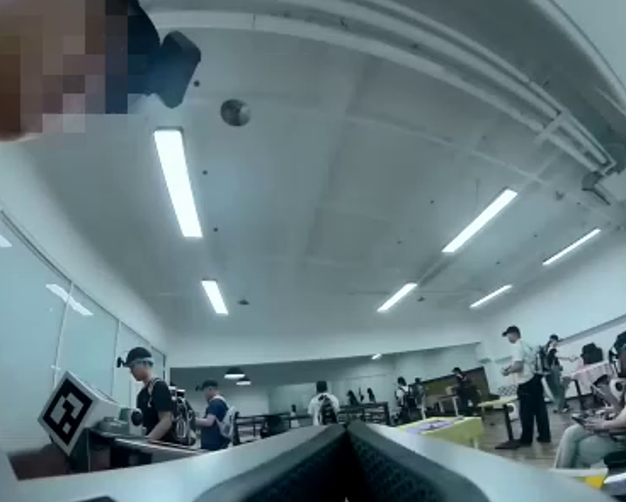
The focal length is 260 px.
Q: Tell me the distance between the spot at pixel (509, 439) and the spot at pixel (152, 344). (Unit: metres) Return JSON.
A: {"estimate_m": 5.961}
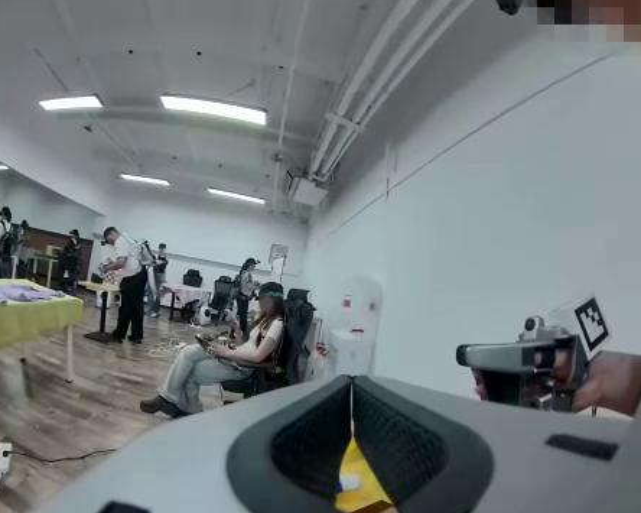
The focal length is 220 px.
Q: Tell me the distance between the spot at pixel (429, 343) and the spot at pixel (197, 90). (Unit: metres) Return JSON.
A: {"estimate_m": 4.030}
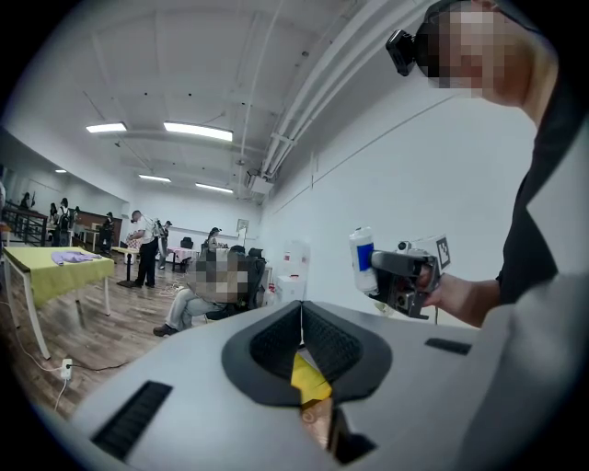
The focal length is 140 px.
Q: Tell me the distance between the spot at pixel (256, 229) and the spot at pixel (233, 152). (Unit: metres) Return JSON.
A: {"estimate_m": 2.965}
